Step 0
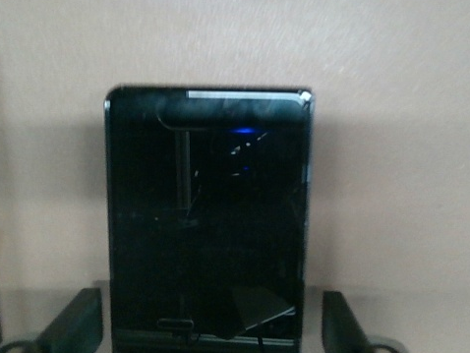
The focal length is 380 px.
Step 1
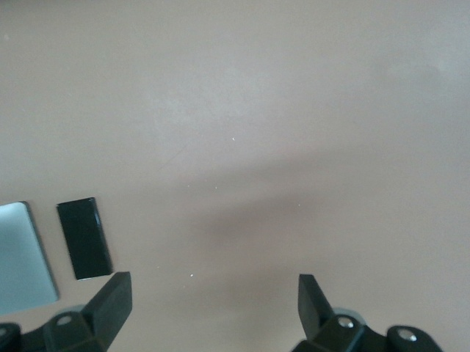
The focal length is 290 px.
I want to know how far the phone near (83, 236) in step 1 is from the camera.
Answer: 21.7 in.
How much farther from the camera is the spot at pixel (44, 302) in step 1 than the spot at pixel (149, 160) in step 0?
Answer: 17.3 in.
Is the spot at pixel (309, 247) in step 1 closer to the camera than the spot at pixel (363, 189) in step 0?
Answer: Nope.
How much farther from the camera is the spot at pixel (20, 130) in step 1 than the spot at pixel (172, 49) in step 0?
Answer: 15.2 in.
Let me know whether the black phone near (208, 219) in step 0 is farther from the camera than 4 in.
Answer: Yep.
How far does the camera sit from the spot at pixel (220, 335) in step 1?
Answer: 23.3 in.
